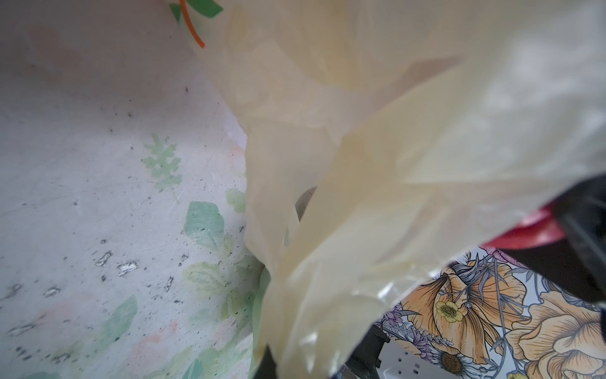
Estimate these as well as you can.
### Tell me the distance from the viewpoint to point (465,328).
622 mm.

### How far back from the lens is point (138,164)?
131 mm.

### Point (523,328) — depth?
549 mm.

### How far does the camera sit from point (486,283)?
592 mm.

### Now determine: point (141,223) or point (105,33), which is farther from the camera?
Point (141,223).

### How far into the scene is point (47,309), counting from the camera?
119 mm.

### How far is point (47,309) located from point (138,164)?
89 mm.

